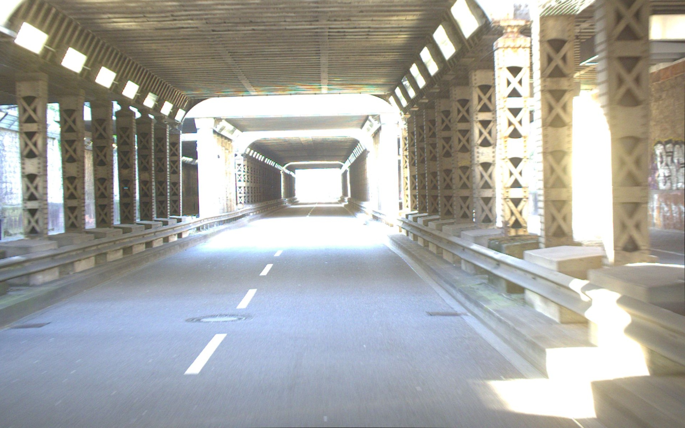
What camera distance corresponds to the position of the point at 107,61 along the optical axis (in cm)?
2573

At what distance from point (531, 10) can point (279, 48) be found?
10.7m

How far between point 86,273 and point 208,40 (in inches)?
259

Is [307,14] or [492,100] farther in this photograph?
[307,14]

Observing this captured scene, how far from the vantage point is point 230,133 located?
183ft

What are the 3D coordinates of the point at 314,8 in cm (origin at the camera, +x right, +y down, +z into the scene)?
(-45, -353, 2159)

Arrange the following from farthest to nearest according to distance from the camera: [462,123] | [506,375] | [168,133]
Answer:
[168,133] → [462,123] → [506,375]

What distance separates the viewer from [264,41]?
26530 millimetres

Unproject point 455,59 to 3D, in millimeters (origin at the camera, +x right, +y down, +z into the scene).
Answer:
(2381, -3090, 25251)

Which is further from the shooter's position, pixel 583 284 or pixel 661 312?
pixel 583 284

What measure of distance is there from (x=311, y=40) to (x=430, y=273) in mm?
6911

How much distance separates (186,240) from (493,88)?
1568 centimetres

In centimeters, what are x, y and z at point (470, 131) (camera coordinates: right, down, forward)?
(258, -155, 2433)

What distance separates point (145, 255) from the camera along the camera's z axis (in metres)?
26.9

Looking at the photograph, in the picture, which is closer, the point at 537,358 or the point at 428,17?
the point at 537,358

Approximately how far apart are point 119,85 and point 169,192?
1096 centimetres

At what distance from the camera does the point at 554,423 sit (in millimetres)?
8175

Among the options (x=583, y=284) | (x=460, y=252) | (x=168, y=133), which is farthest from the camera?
(x=168, y=133)

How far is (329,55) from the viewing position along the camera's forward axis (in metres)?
29.4

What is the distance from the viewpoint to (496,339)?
504 inches

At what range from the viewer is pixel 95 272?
2168 centimetres

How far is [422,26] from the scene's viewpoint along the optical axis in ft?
79.9

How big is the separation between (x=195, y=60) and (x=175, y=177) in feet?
27.2
